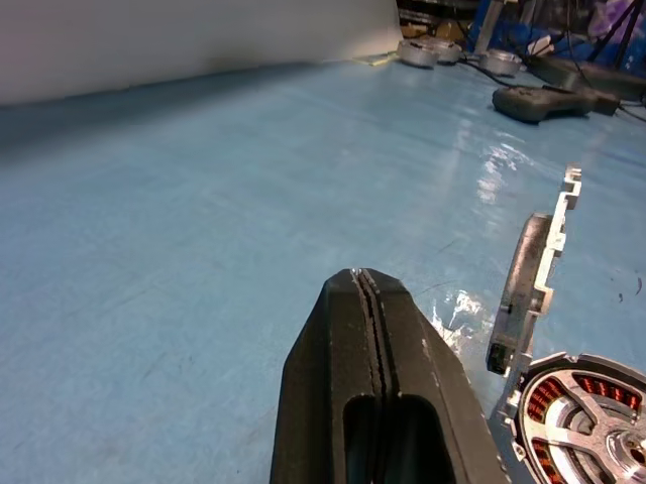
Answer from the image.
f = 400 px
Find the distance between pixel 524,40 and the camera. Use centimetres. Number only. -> 100.9
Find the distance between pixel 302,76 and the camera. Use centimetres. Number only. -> 60.9
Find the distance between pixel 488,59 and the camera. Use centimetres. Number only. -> 84.7
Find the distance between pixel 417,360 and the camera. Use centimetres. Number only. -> 6.7
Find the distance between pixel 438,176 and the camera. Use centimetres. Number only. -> 39.4
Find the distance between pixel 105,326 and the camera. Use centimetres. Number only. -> 19.8
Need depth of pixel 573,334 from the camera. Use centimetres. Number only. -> 24.0
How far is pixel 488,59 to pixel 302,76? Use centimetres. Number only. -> 47.3
